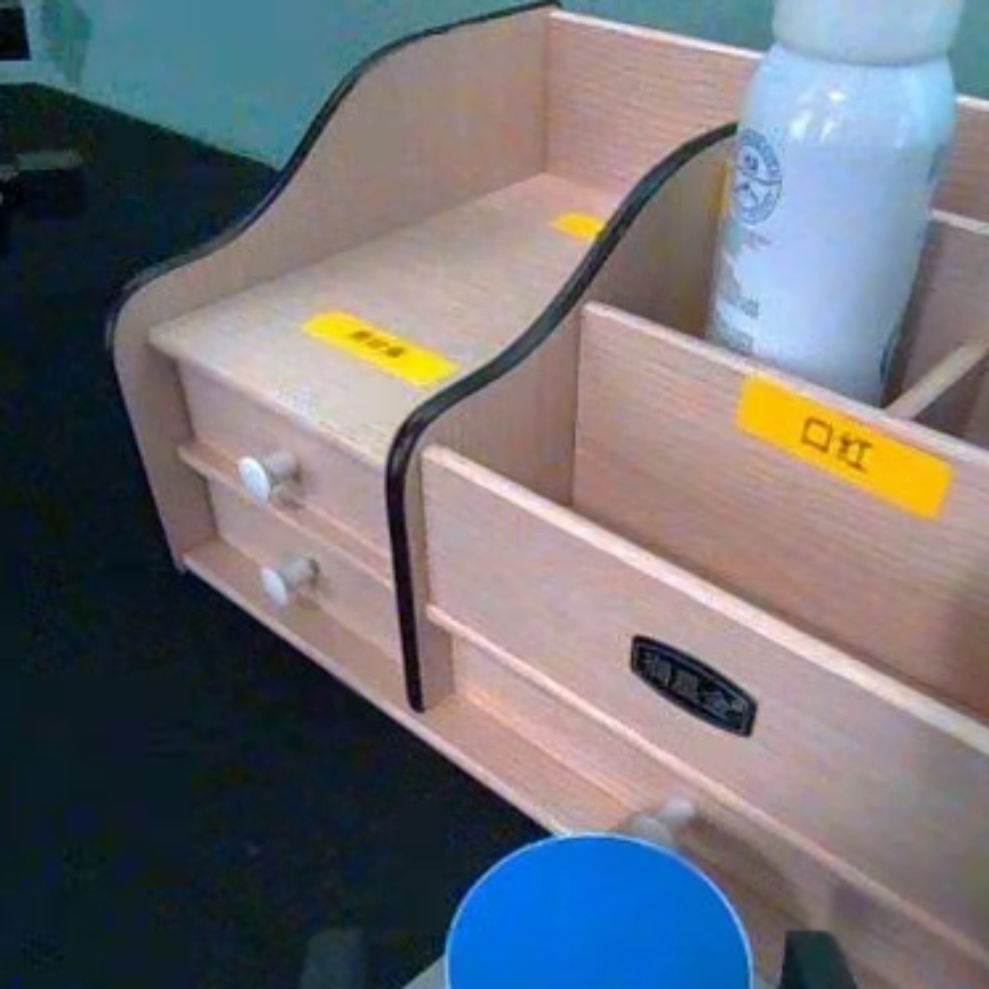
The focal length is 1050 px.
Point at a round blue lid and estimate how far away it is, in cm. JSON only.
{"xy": [597, 966], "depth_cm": 17.9}
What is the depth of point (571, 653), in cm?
23.6
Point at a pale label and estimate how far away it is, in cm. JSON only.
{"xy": [828, 197], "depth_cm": 21.5}
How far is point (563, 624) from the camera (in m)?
0.231
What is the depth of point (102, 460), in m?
0.396
